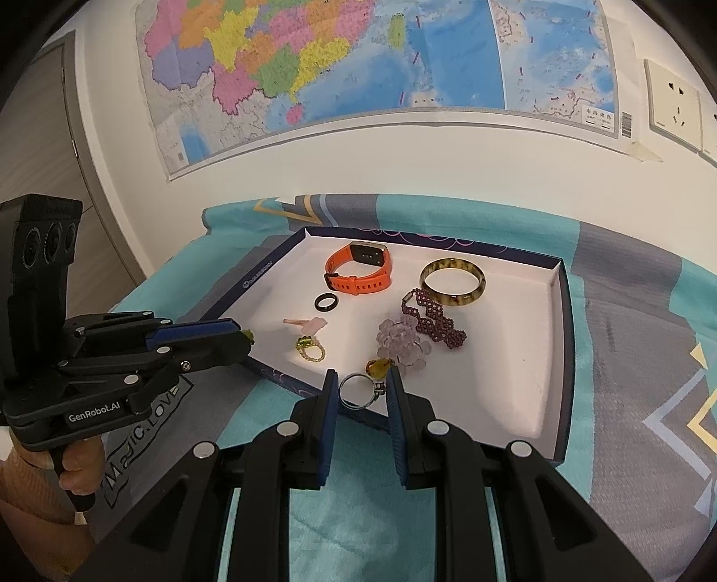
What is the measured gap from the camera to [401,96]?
0.797ft

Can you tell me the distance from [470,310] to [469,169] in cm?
17.3

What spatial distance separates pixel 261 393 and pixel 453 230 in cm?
27.0

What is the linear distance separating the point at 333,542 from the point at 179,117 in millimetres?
731

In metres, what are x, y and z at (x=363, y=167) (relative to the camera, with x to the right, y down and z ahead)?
(0.005, -0.190, 0.331)

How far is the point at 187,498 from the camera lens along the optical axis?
0.04m

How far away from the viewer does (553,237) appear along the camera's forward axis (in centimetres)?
24.4

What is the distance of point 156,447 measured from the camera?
0.544 feet

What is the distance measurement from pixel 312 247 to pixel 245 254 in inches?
4.41

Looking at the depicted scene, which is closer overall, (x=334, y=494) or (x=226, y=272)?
(x=334, y=494)

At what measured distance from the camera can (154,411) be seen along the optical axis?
0.638 ft

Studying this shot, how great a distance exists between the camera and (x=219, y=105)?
13.49 inches

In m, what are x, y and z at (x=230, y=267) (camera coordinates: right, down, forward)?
(-0.186, -0.061, 0.361)

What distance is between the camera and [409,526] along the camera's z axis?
0.371ft

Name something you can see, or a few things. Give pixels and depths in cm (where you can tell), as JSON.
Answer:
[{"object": "tortoiseshell bangle", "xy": [453, 281]}, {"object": "orange watch", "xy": [360, 268]}, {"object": "yellow-green beaded ring", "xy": [309, 349]}, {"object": "purple beaded bracelet", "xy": [432, 318]}, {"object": "black ring", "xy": [324, 302]}, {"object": "amber stone", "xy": [378, 368], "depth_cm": 18.5}]

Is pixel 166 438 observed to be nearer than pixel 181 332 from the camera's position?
No

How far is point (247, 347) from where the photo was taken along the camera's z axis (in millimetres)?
146

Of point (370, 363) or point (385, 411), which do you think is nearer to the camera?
point (385, 411)
